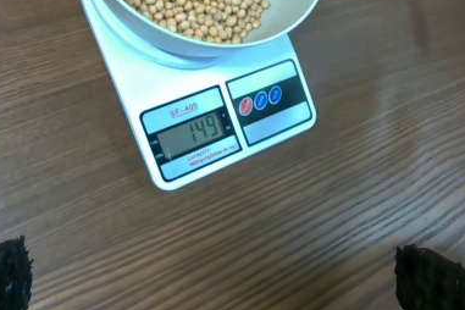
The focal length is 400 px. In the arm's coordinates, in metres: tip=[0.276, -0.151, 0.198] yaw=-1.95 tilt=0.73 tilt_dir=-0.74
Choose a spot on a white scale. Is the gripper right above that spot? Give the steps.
White scale: pixel (212, 106)
Going straight down, the gripper lands at: (135, 227)
Gap right in the image ≈ 0.053 m
Gap up in the image ≈ 0.092 m
Image right, in the arm's axes = (cos(yaw), sin(yaw)) = (cos(-1.95), sin(-1.95)) = (-0.370, -0.929)
Image up, in the arm's axes = (-sin(yaw), cos(yaw)) = (0.929, -0.370)
Move = gap right × image right + gap up × image up = 0.053 × (-0.370, -0.929) + 0.092 × (0.929, -0.370) = (0.066, -0.083) m
New position = tip + move = (0.276, -0.151) + (0.066, -0.083) = (0.342, -0.234) m
Distance to move = √(0.066² + (-0.083)²) = 0.106 m
Lined up (within 0.02 m)? 0.106 ≥ 0.02, so no
